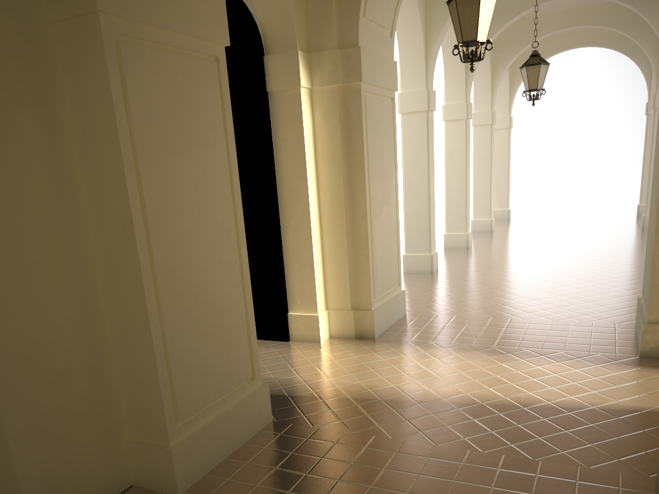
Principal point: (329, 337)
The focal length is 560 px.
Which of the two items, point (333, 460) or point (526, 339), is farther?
point (526, 339)

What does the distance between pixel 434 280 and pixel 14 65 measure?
31.8 feet

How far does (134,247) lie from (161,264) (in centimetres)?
28

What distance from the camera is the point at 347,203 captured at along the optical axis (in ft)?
26.6

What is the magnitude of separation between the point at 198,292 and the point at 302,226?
142 inches

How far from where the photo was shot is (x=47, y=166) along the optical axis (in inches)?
154

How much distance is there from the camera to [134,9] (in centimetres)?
390

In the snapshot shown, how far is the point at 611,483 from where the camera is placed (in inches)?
172

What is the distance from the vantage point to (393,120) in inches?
346

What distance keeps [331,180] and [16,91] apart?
4.84 meters

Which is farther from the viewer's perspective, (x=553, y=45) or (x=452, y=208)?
(x=553, y=45)

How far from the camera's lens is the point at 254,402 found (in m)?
5.58

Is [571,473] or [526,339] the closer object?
[571,473]

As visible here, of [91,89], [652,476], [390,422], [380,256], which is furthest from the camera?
[380,256]

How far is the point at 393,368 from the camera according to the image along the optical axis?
7193 mm

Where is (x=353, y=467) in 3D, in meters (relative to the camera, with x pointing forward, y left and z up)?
(4.88, -0.21, -1.13)

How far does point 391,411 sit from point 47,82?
4165 mm

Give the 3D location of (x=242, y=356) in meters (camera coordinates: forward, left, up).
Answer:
(5.42, 0.84, -0.18)

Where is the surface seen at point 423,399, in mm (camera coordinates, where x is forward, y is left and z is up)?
(6186, -1035, -684)

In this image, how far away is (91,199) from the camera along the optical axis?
417 cm

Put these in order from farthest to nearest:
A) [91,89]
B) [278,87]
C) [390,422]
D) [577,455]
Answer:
1. [278,87]
2. [390,422]
3. [577,455]
4. [91,89]

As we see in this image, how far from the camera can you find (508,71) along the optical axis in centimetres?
2118

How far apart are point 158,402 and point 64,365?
748mm
